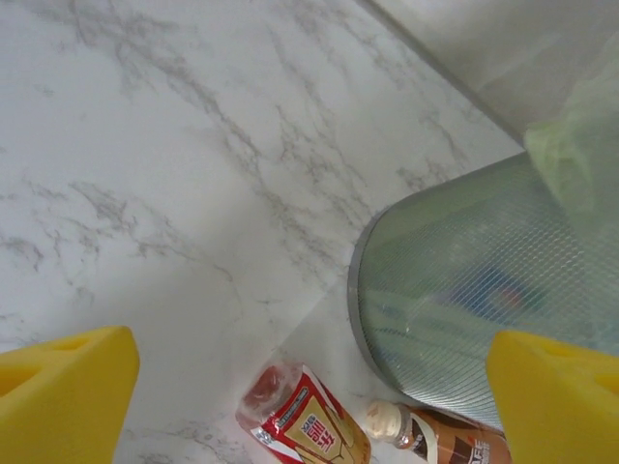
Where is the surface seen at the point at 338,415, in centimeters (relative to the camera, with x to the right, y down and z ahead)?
(2.2, 13.4, 27.4)

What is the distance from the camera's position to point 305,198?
1.165ft

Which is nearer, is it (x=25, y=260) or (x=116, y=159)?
(x=25, y=260)

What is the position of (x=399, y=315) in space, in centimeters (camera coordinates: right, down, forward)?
(7.3, 6.8, 29.9)

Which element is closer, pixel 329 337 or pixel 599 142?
pixel 599 142

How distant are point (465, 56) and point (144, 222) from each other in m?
0.463

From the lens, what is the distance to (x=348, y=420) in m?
0.282

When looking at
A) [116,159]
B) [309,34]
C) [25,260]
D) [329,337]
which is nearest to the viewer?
[25,260]

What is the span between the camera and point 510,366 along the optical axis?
8.5 cm

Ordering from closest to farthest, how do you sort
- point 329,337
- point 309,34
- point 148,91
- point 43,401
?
point 43,401 < point 148,91 < point 329,337 < point 309,34

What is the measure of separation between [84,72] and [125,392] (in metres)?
0.268

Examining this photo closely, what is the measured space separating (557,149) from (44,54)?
0.339 metres

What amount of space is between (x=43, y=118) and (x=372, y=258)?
27.4 cm

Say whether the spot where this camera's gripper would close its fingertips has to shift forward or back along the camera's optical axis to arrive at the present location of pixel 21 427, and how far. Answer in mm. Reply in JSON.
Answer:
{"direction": "back", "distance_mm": 35}

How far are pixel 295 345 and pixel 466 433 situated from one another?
179 millimetres

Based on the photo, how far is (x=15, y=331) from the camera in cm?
23.0

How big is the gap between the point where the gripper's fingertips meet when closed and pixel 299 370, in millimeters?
190

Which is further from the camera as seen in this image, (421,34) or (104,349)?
(421,34)

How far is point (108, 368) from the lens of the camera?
0.083 metres

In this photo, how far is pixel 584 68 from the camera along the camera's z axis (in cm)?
46.8

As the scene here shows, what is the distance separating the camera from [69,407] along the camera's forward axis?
0.071 m

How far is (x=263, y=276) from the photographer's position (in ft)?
1.052

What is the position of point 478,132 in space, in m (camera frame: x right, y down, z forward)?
(0.234, -0.134, 0.518)

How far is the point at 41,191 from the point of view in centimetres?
24.9

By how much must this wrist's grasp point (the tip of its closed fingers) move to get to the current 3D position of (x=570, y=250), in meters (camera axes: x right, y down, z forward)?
(0.131, -0.019, 0.094)

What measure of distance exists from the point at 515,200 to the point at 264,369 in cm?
22.3

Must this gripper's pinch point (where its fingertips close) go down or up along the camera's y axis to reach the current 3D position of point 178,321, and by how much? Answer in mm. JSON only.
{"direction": "down", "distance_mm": 38}
